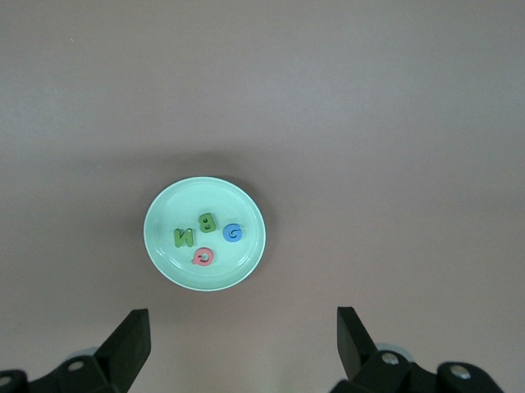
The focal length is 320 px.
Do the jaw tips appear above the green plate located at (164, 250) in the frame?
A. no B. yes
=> A
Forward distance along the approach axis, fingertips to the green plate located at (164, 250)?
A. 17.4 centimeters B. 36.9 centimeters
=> B
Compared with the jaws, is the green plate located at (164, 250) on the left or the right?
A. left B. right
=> A
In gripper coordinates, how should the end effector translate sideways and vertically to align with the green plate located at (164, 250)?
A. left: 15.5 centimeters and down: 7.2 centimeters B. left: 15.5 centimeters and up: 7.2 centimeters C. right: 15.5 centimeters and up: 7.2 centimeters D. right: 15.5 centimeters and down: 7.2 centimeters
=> A
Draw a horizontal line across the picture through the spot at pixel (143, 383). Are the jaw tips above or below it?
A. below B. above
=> B
